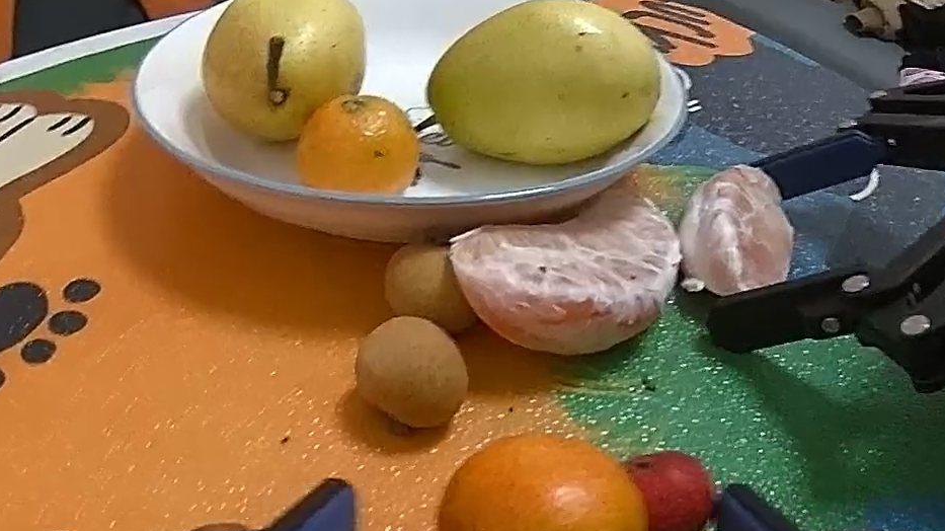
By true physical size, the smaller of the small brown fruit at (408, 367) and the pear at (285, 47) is the small brown fruit.
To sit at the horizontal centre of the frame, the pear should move right.
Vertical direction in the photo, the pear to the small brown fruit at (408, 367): down.
